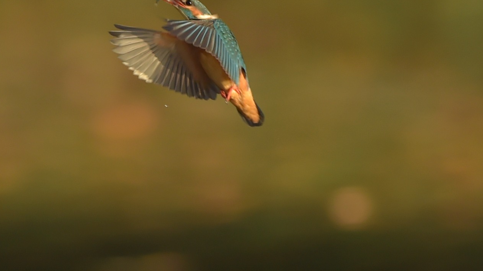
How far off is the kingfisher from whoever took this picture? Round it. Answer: 91 centimeters
